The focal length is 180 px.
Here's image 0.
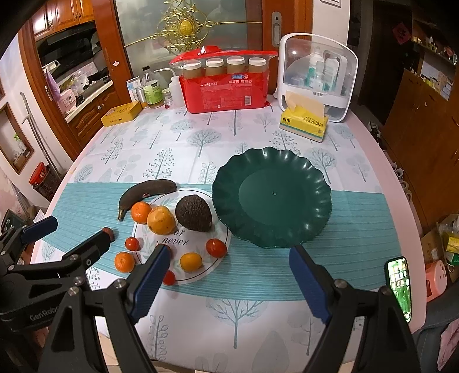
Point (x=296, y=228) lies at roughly 12 inches from the camera.
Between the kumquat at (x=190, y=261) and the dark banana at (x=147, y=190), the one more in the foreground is the kumquat.
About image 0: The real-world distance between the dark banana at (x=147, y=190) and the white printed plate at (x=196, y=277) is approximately 8 inches.
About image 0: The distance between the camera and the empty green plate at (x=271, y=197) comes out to 14 inches.
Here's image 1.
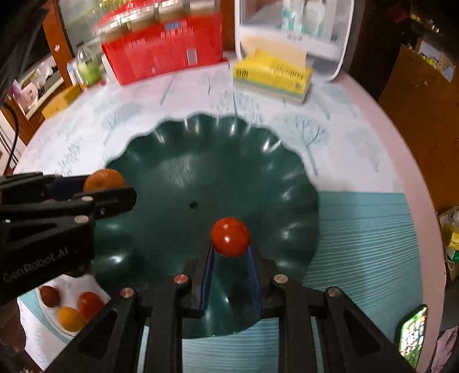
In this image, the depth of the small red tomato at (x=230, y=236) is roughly 4 inches.
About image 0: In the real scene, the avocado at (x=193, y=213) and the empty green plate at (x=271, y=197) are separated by 6 inches, point to point.
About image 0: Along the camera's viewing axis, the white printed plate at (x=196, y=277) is 11 inches out.
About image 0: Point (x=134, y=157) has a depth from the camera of 19 inches.
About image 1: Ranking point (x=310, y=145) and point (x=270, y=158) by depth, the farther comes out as point (x=310, y=145).
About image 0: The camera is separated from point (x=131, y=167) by 18 inches.
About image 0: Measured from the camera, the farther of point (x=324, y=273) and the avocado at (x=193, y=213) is the avocado at (x=193, y=213).
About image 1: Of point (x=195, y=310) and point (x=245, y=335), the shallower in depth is point (x=195, y=310).
